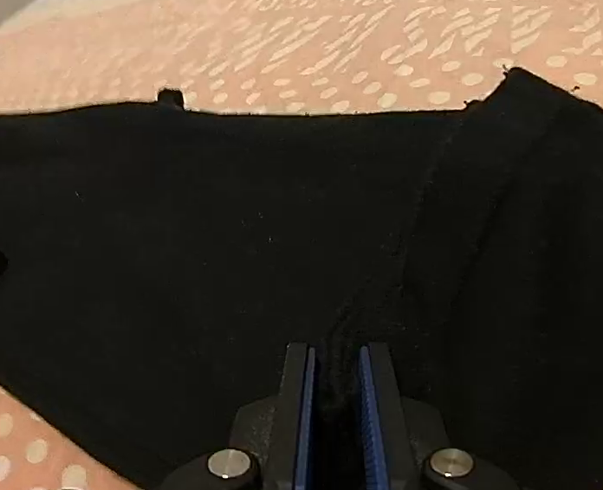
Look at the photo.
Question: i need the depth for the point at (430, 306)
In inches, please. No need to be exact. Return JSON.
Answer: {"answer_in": 6}

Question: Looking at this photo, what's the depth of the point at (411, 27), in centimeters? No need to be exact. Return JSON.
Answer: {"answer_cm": 28}

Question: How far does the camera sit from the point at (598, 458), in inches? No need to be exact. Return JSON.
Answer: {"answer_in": 4}

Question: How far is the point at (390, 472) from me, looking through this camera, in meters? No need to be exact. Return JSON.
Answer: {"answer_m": 0.08}

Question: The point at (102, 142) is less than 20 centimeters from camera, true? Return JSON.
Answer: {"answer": false}

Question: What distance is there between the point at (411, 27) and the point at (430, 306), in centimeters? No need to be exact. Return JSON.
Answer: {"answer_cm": 20}

